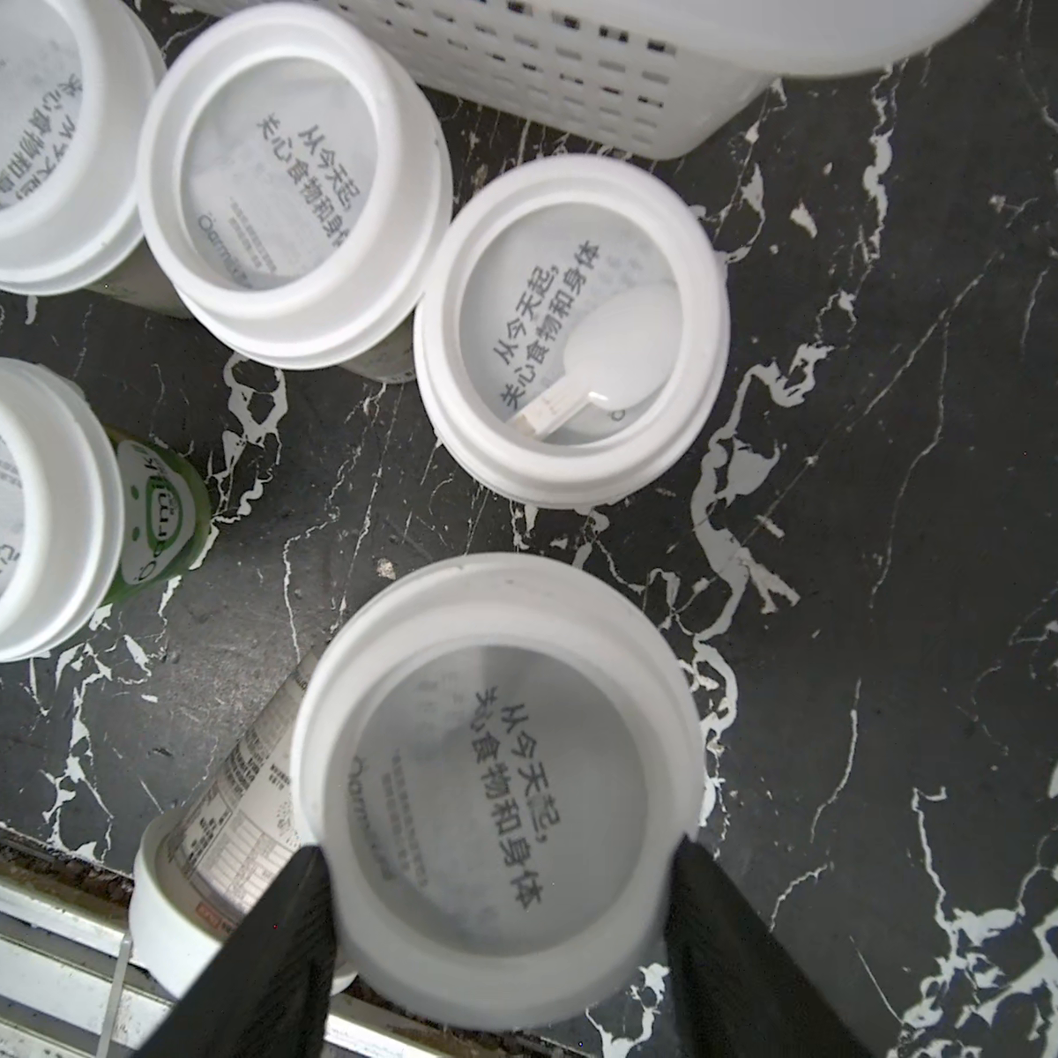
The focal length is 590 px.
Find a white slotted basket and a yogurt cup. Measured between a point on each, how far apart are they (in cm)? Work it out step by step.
White slotted basket: at (535, 60), depth ≈ 15.3 cm
Yogurt cup: at (294, 156), depth ≈ 13.7 cm
Gap in the image plane ≈ 6.6 cm
Depth gap = 15.3 − 13.7 = 1.6 cm
Straight-line distance = √(gap in the image plane² + depth gap²) = √(6.6² + 1.6²) = 6.8 cm
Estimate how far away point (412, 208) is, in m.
0.134
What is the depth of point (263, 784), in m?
0.160
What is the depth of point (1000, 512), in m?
0.196
